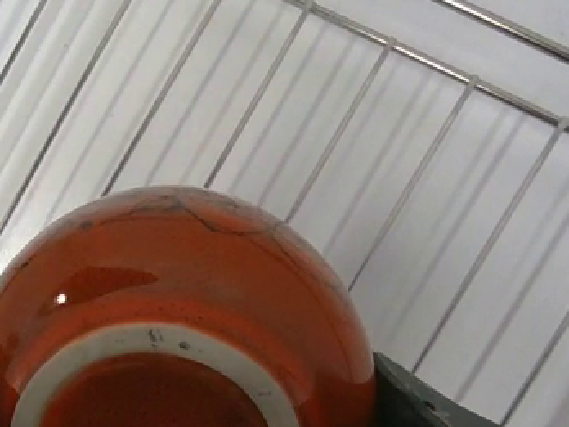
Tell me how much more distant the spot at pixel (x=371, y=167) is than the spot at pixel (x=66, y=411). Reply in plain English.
It's 139 millimeters farther away.
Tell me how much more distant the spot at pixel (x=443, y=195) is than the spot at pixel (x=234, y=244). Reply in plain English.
It's 125 millimeters farther away.
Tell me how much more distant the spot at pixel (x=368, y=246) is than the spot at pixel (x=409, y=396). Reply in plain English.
It's 121 millimeters farther away.
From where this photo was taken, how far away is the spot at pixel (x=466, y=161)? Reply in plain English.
Depth: 237 millimeters.
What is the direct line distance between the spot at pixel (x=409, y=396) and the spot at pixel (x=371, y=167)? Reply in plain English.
I get 135 millimeters.
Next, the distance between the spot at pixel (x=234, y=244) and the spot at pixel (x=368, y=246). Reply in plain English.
Just about 130 millimeters.
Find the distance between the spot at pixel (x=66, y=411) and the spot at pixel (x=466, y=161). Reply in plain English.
roughly 176 millimeters
